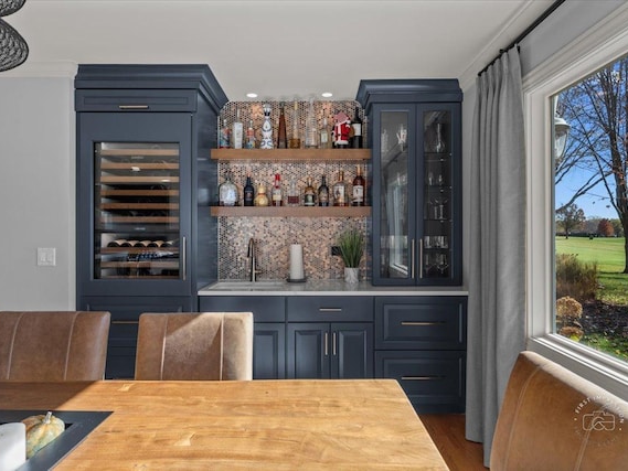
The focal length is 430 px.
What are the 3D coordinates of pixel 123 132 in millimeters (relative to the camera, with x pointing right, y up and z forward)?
(-1317, 707, 2967)

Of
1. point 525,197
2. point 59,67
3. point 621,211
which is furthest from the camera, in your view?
point 59,67

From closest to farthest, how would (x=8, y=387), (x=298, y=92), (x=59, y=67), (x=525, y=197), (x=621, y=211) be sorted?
(x=8, y=387) < (x=621, y=211) < (x=525, y=197) < (x=59, y=67) < (x=298, y=92)

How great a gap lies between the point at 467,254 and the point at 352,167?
3.82ft

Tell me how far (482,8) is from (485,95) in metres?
0.56

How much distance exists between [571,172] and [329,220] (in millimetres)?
1880

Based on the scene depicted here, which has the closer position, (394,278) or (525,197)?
(525,197)

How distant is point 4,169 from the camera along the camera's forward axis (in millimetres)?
2909

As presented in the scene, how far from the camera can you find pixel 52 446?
103 cm

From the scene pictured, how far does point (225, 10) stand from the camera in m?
2.20

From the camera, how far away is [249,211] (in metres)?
3.41

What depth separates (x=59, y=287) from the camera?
115 inches

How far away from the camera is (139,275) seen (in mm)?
3002

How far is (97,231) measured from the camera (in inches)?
118

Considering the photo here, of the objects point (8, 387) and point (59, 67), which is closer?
point (8, 387)

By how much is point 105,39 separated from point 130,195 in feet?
3.28

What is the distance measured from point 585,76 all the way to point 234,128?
242cm

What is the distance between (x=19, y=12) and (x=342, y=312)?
2.54m

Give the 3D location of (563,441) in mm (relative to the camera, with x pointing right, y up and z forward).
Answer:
(466, -386, 820)

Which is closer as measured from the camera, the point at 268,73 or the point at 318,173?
the point at 268,73

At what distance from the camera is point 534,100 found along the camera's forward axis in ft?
7.89

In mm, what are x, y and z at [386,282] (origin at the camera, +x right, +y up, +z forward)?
(548, -358, 3285)

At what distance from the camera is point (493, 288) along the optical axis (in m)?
2.50
